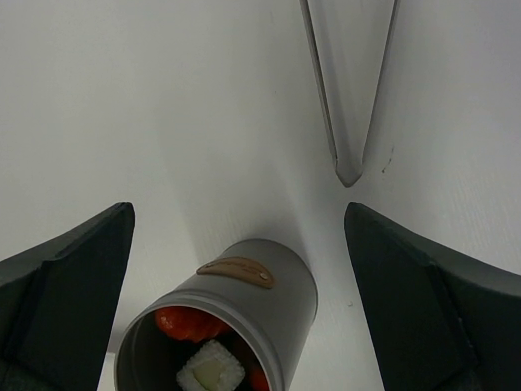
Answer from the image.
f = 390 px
So how far away from us is the white square at (209, 368) in this picture?
1: 27 centimetres 2: 119 centimetres 3: 57 centimetres
-> 1
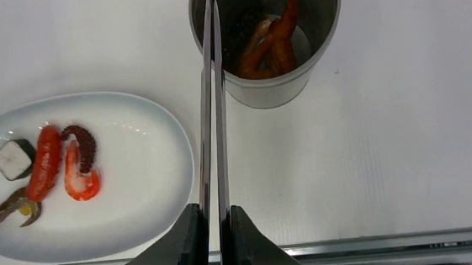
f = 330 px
So how far away from us is the shrimp in this picture?
1: 8 centimetres 2: 87 centimetres 3: 18 centimetres 4: 40 centimetres
-> 4
